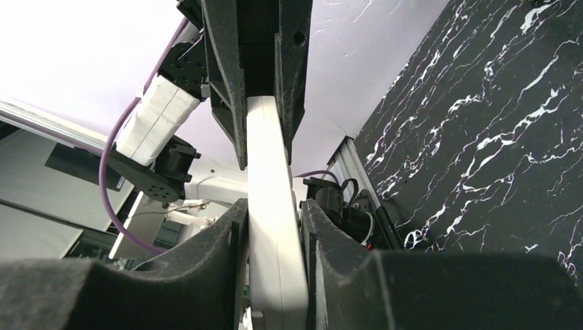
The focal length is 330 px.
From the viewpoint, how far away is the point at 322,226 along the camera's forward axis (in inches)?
4.15

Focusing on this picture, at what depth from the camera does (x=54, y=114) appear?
30.66 inches

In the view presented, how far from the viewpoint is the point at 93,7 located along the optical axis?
0.669m

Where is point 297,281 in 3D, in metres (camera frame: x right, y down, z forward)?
(0.002, 0.038, 0.105)

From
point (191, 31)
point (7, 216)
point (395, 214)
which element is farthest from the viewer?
point (7, 216)

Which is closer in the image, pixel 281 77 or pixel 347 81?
pixel 281 77

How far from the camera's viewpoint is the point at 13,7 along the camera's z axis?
2.177ft

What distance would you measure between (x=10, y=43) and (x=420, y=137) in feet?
2.858

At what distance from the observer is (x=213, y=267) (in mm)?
74

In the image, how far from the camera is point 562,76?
37.3 cm

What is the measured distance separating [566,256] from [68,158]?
112.4 cm

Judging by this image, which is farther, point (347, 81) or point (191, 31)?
point (347, 81)

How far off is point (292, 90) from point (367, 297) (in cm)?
17.3

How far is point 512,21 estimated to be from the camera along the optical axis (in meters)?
0.484

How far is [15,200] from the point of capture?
2854 millimetres

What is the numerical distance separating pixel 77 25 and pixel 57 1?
51 mm

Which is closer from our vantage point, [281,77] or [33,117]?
[281,77]

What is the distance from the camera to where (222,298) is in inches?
3.21

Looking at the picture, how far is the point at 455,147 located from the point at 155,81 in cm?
42.0

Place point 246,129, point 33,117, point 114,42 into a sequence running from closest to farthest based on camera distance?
point 246,129
point 114,42
point 33,117

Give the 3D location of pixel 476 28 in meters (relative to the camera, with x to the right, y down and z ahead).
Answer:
(0.317, -0.233, 0.551)

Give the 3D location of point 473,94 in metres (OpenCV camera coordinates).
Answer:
(0.280, -0.108, 0.495)

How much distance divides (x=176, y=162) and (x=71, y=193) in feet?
10.458
